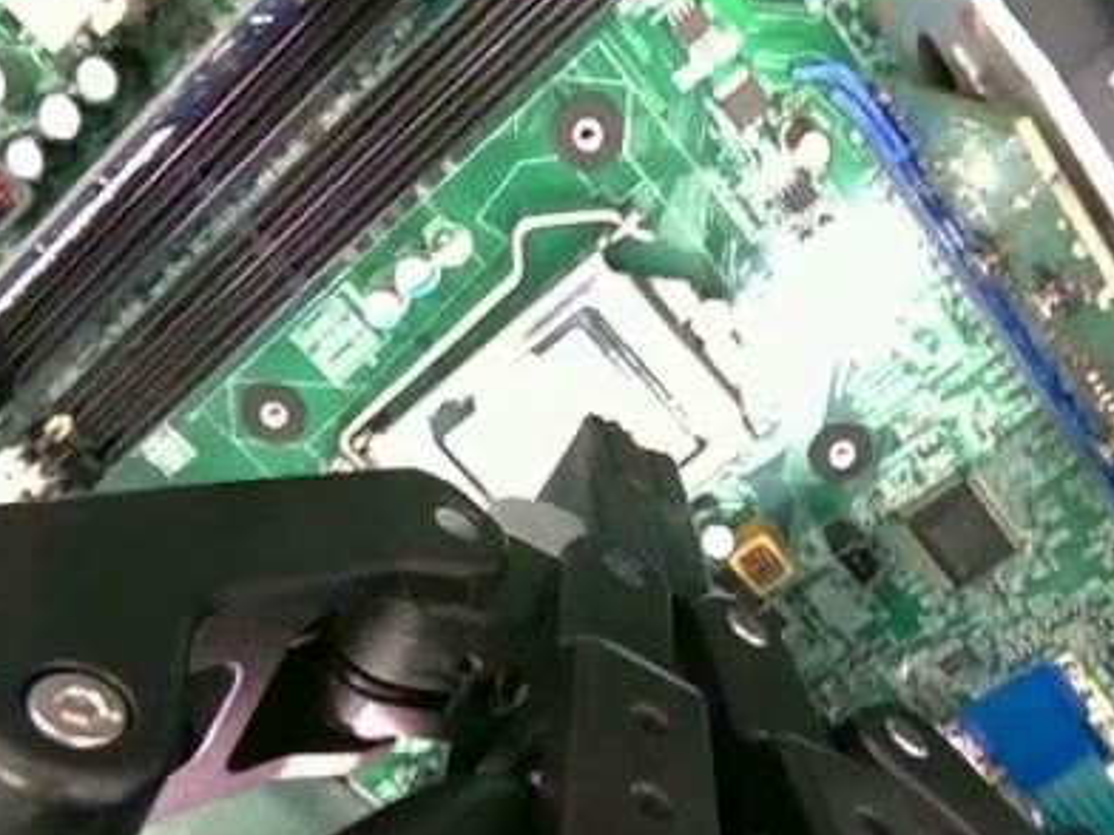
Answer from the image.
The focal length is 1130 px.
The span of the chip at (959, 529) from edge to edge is 0.6 inches.
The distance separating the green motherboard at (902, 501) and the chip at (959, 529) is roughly 0.5 inches.
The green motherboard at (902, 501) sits 8.6 inches from the camera.
